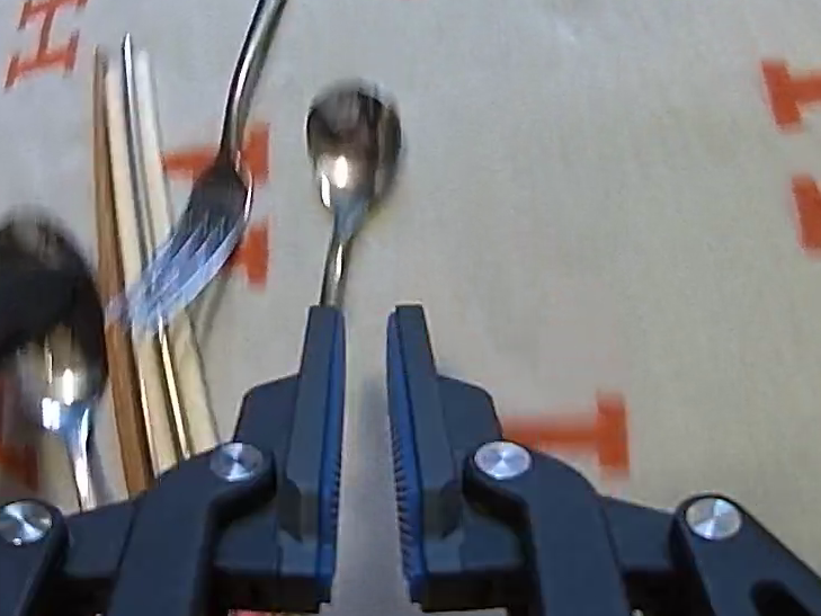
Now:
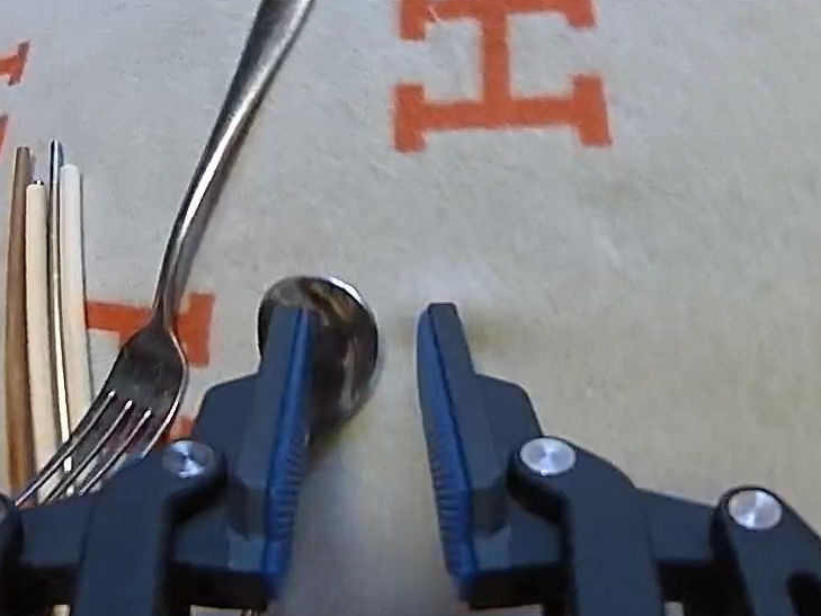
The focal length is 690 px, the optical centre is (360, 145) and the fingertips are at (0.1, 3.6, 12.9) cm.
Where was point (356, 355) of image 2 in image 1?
[385, 136]
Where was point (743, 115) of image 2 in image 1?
out of view
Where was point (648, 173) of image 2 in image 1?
out of view
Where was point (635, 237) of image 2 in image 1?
[590, 28]
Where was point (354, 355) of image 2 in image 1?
[383, 136]
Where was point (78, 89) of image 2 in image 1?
out of view
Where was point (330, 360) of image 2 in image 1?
[367, 141]
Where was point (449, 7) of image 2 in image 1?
out of view
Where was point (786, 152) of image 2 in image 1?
out of view
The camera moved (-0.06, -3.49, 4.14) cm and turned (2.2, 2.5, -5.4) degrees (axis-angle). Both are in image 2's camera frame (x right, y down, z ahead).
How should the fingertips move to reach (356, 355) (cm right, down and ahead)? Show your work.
Match in image 1: (385, 136)
Lens distortion: small
Corrected for the turn = (385, 136) rotated by (-2.2, -2.5, 5.4) degrees = (354, 163)
Parallax in y = 163 - 355 = -192 px
Pixels from centre = 163 - 145 = 18 px
Depth = (focal length * move down - pixels from centre * move ahead) / parallax = (690 * (-3.49) - 18 * 4.14) / (-192) = (-2408.1 - 74.52) / (-192) = -2482.62 / (-192) = 12.9 cm
Right of the camera = (x - centre x) * depth / focal length = (356 - 360) * 12.9 / 690 = -0.1 cm
Down from the camera = (y - centre y) * depth / focal length = (355 - 145) * 12.9 / 690 = 3.9 cm
From the fingertips = (right, down, depth) - fingertips = (-0.1, 3.9, 12.9) - (0.1, 3.6, 12.9) = (-0.2, 0.3, 0.0) cm
Would closing now pinch that exact spot? yes
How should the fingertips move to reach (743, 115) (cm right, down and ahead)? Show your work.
Match in image 1: out of view, so can't triangulate
Depth: about 12.4 cm
Right of the camera: about 7.7 cm
Down from the camera: about -0.6 cm
From the fingertips = (right, down, depth) - fingertips = (7.7, -0.6, 12.4) - (0.1, 3.6, 12.9) = (7.6, -4.2, -0.5) cm
Would closing now pinch that exact spot? no
